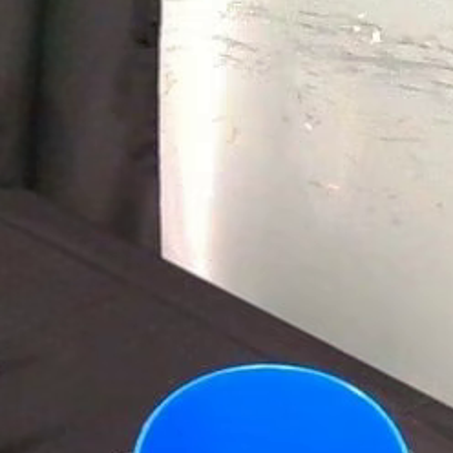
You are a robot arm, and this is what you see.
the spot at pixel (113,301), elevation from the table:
0.00 m
